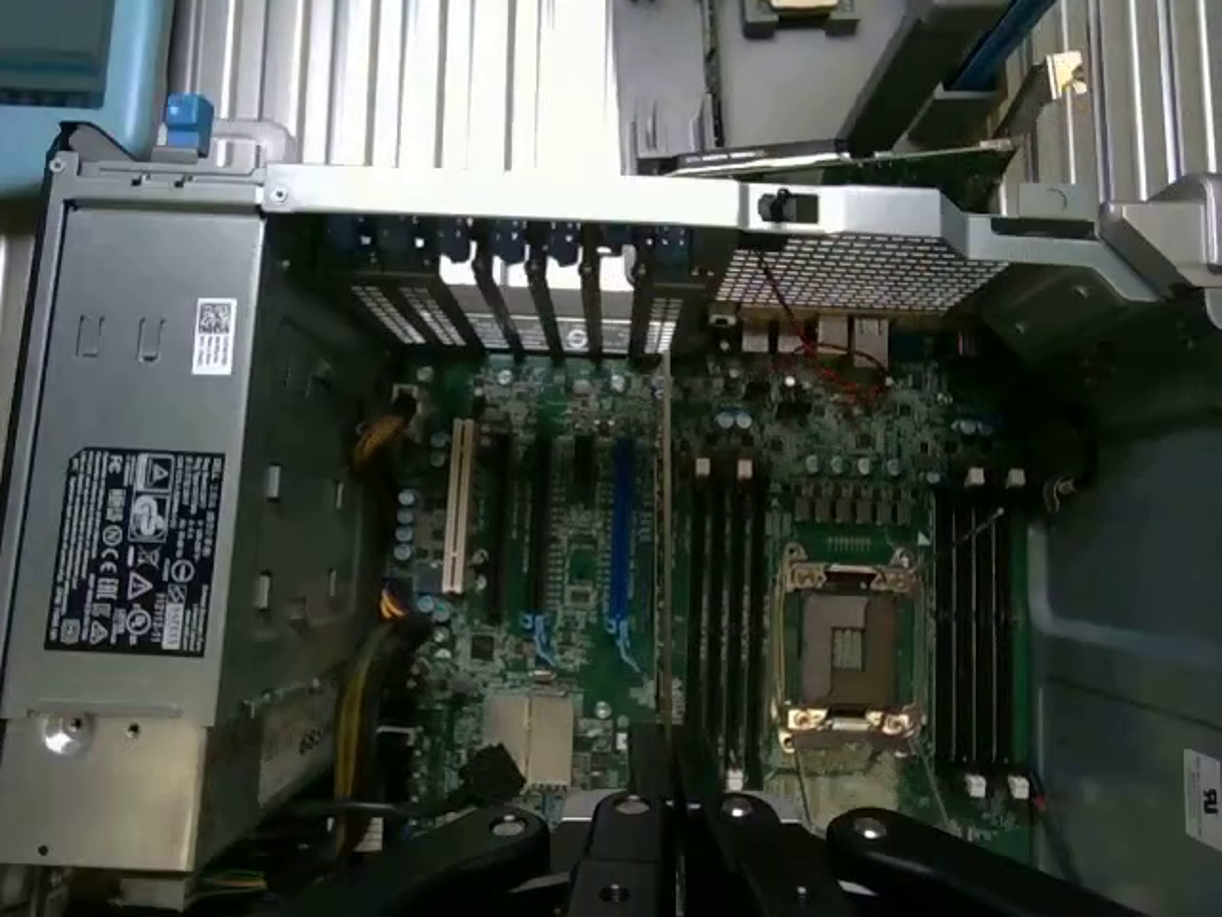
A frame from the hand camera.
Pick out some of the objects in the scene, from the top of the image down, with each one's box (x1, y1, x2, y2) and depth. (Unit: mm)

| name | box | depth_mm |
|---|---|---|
| grey metal power supply | [0, 180, 376, 871] | 233 |
| green motherboard | [386, 332, 1031, 860] | 376 |

